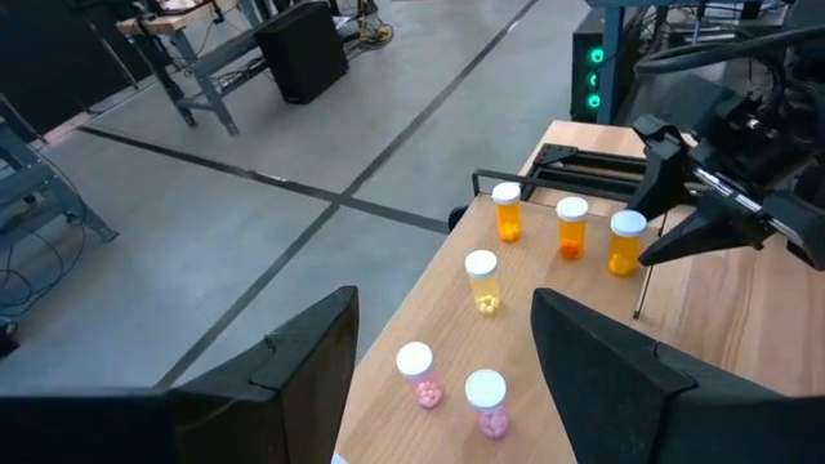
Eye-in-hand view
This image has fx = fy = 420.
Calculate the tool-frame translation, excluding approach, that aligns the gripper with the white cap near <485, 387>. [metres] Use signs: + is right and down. [0.035, 0.132]
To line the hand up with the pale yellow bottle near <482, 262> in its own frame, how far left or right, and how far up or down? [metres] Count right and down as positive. [0.046, 0.086]
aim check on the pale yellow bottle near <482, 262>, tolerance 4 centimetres no
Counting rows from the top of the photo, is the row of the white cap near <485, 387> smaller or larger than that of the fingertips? larger
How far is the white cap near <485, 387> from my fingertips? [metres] 0.186
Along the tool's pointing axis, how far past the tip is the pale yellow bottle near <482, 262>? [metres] 0.227
